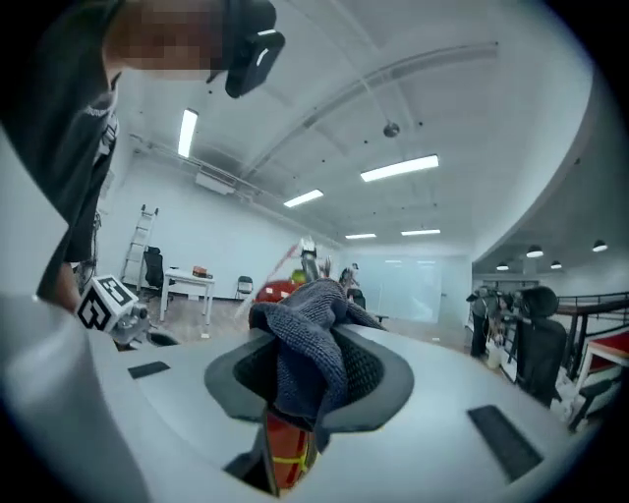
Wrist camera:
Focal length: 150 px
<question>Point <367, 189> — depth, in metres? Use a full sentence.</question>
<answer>The depth at point <367, 189> is 3.93 meters.</answer>
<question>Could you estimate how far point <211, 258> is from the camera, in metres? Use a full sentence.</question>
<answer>In camera coordinates, point <211, 258> has a depth of 3.57 meters.</answer>
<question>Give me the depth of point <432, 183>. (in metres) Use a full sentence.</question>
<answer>The camera sees point <432, 183> at a depth of 3.00 meters.</answer>
